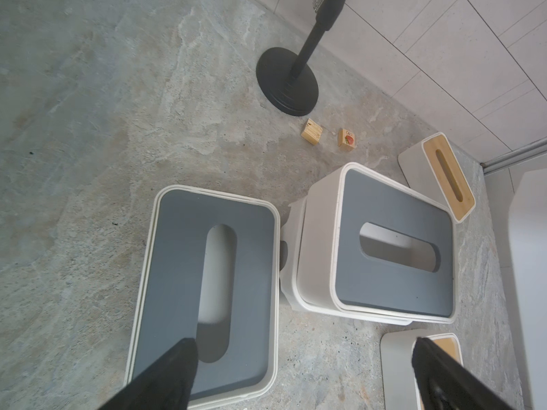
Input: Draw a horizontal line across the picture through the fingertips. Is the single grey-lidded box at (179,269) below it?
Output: no
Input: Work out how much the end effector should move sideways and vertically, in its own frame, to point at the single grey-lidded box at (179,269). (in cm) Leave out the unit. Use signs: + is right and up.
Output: (-11.4, -4.6)
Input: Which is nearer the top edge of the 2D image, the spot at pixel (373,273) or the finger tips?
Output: the spot at pixel (373,273)
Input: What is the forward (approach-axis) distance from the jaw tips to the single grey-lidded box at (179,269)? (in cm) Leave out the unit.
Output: 10.1
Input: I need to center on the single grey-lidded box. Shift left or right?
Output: left
